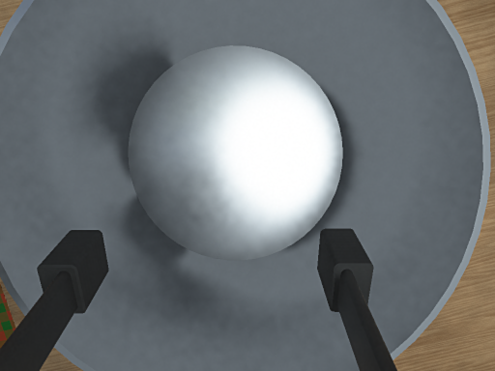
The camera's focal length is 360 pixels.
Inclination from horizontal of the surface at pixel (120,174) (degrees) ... 87
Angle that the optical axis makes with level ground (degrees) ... 82
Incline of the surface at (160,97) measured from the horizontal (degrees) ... 0
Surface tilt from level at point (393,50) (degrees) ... 90
